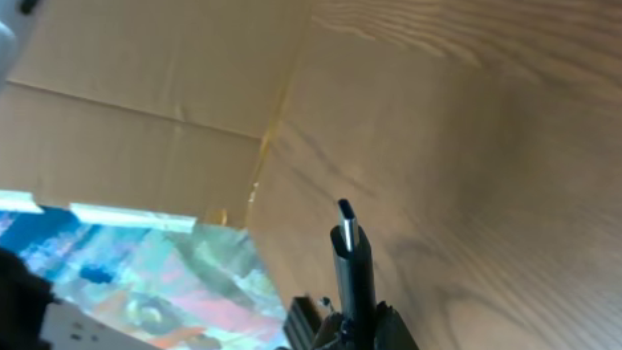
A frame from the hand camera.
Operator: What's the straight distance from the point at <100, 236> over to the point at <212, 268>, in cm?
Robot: 24.7
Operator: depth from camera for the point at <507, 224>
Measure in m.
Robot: 0.353
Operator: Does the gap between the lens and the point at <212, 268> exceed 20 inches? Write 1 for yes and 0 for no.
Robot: 1
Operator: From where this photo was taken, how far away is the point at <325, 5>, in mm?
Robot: 798
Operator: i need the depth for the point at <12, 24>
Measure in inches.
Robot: 7.8
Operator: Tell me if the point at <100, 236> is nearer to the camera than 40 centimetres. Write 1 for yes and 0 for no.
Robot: 0
